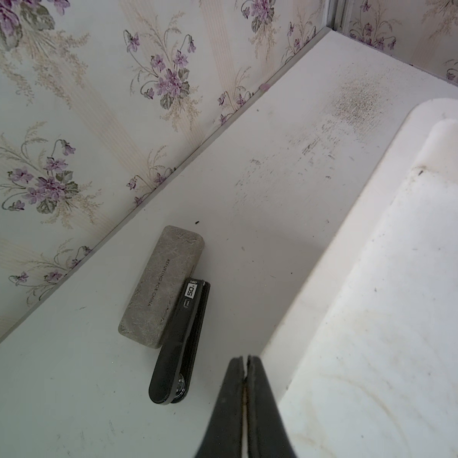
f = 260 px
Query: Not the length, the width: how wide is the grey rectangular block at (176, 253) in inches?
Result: 2.5 inches, roughly.
